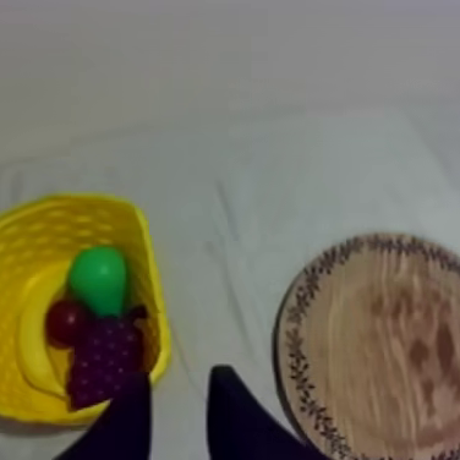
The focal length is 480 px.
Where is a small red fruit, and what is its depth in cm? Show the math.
Pixel: (70, 318)
Endpoints: (56, 345), (78, 301)
Size in pixels = √((78 − 56)² + (345 − 301)²) = 49 px
Actual size ≈ 5.3 cm
Distance from the camera = focal length × actual size / size in pixels = 480 × 5.3 / 49 = 51.9 cm
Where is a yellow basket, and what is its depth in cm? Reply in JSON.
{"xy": [27, 244], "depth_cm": 51.4}
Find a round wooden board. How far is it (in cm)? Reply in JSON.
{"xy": [395, 350], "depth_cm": 48.9}
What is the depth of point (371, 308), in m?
0.520
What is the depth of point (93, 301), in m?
0.496
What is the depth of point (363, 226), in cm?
58.2
